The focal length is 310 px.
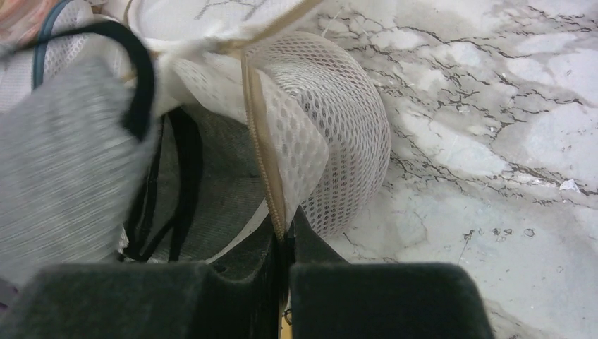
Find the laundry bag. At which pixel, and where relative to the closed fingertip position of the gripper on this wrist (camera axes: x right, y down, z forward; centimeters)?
[331, 120], offset (2.2, -4.3, -0.2)

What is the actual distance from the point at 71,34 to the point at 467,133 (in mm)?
321

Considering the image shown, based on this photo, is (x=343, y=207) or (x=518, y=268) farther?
(x=518, y=268)

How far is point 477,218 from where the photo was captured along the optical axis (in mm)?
210

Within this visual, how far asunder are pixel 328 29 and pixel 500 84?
12.7cm

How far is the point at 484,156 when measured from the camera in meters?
0.20

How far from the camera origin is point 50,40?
246 mm

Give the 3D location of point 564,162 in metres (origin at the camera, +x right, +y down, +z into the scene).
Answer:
(0.165, -0.006, 0.189)

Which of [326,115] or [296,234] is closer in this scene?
[296,234]

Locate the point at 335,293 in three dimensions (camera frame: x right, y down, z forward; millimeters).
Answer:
(4, 13, 32)

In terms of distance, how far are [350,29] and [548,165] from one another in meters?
0.16

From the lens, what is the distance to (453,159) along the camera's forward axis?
212 millimetres

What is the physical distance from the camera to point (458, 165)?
211 mm

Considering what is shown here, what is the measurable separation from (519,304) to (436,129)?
0.430 ft

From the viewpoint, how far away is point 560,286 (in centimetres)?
19.6

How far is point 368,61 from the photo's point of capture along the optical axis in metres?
0.23

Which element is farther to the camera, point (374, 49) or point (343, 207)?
point (374, 49)

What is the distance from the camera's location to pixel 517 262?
8.02 inches
